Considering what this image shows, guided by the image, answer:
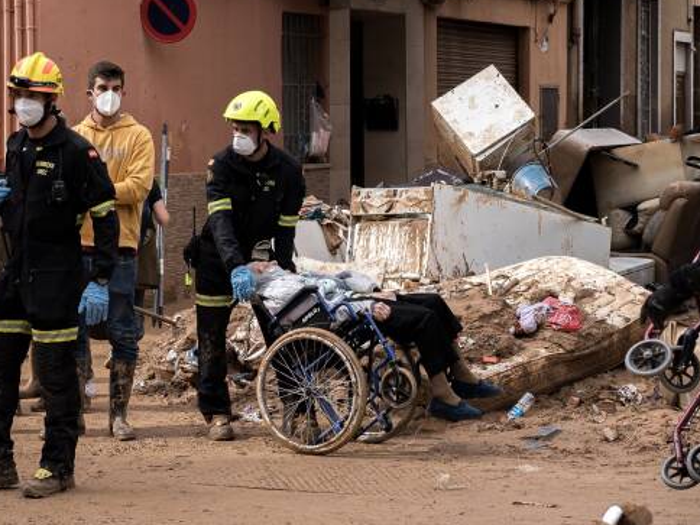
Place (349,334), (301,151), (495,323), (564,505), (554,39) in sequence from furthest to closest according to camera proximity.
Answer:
(554,39), (301,151), (495,323), (349,334), (564,505)

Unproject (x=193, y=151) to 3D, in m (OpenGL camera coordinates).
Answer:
(-1.54, 1.09, -17.14)

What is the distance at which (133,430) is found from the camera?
10013 mm

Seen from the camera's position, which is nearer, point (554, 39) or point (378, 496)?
point (378, 496)

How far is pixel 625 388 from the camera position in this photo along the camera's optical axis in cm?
1075

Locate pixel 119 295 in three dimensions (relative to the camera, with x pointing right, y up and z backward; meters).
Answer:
(-1.28, -0.18, -9.67)

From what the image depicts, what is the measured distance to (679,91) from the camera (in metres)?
30.2

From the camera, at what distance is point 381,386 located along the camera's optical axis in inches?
377

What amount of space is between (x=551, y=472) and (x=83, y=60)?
26.6ft

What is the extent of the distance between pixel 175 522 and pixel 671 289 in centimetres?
261

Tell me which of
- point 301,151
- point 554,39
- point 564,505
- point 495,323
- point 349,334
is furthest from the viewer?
point 554,39

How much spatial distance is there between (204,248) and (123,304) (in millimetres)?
553

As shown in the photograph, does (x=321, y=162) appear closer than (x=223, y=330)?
No

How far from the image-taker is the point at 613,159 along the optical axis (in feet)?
57.9

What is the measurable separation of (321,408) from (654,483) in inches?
71.7

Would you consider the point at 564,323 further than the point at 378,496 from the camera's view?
Yes

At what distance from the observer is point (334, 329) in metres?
9.38

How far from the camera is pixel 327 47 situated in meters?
19.5

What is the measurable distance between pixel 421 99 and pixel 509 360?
1111 cm

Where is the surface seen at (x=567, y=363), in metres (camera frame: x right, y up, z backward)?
(1.33, -0.62, -10.73)

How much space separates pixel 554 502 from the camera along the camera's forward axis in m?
8.06

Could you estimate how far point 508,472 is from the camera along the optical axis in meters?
8.91

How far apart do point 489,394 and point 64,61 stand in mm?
6786
